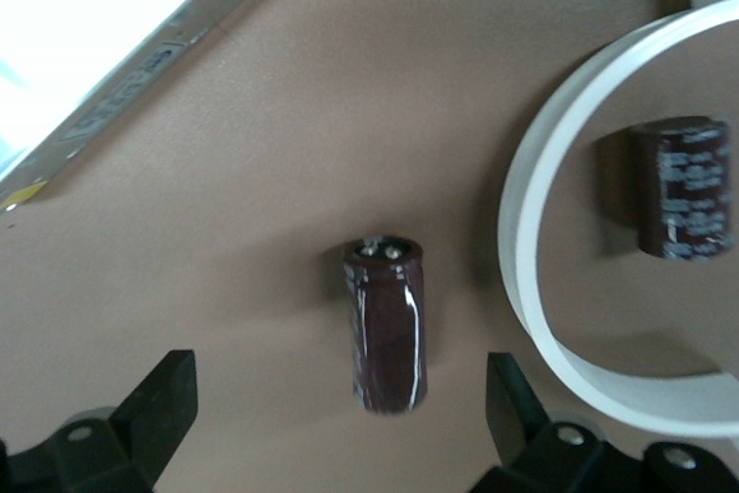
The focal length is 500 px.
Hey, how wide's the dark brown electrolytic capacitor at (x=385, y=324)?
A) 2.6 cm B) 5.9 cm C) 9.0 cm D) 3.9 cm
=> A
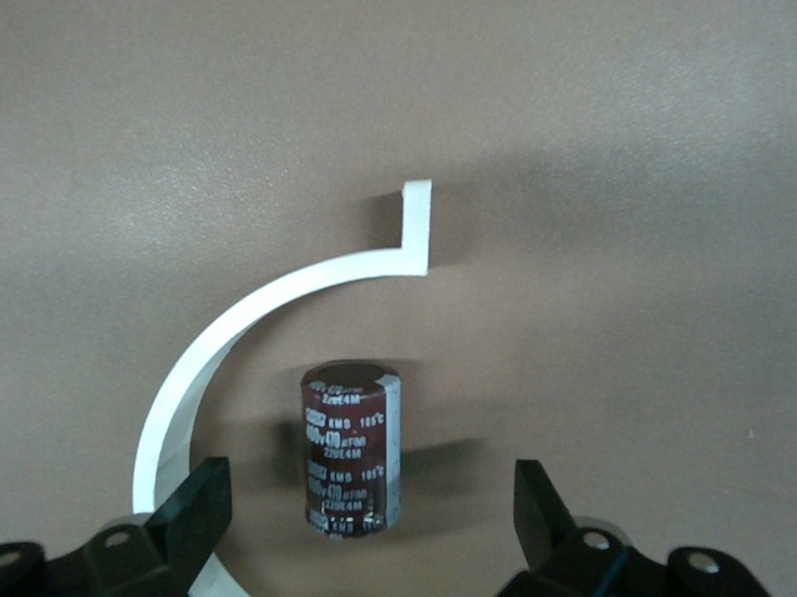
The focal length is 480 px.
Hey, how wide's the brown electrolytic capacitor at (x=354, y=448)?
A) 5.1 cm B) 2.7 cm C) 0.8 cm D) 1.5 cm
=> B
